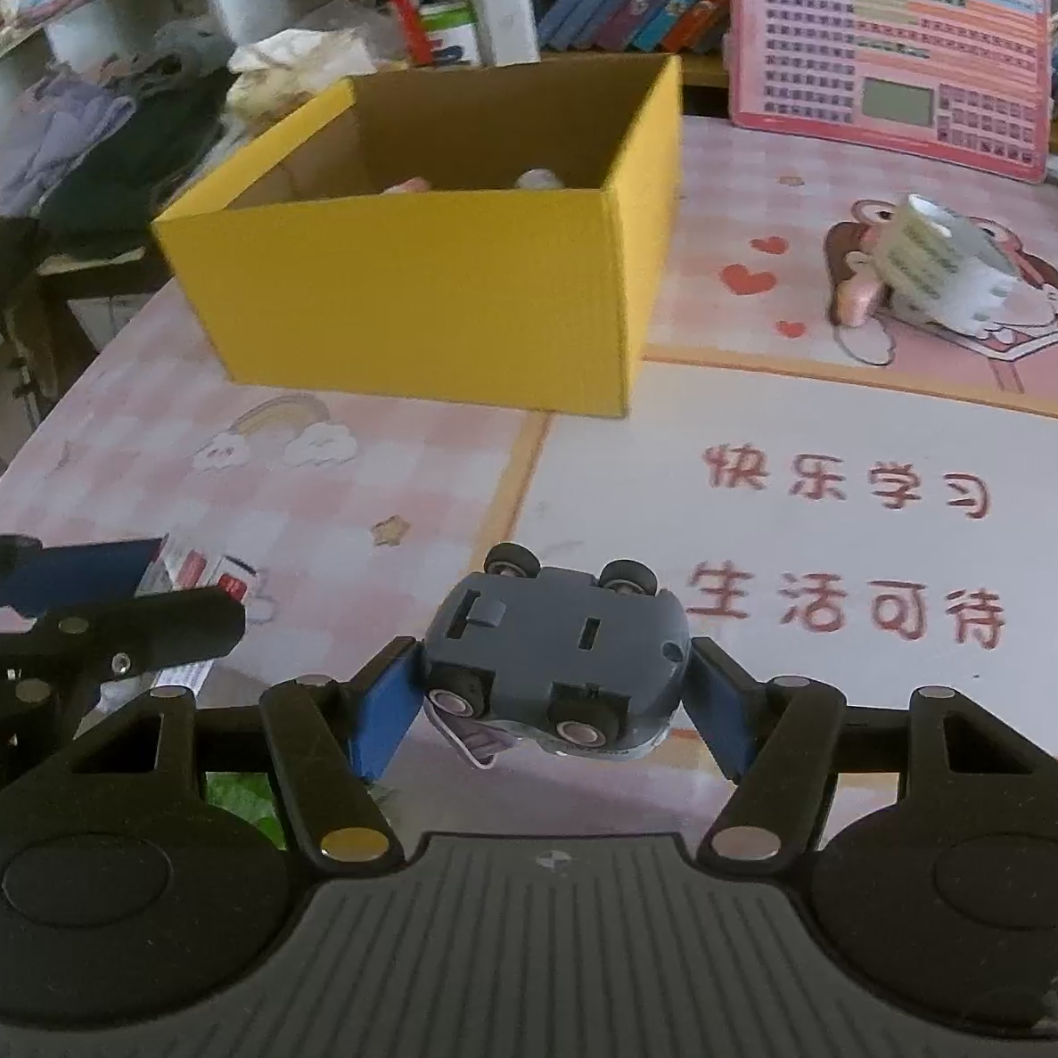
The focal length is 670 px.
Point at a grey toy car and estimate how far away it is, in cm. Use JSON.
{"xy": [573, 661], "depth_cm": 12.5}
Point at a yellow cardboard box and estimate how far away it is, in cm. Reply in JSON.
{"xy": [479, 287], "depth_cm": 26.9}
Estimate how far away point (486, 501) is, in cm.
29.3
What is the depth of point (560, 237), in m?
0.240
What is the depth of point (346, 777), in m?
0.069
